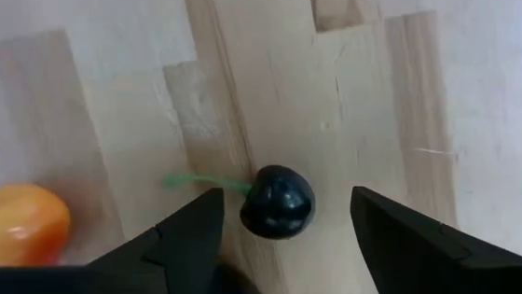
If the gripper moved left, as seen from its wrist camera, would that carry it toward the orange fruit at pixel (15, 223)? Yes.
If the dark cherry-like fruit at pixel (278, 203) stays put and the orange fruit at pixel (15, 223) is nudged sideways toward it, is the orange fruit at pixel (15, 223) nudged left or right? Right.
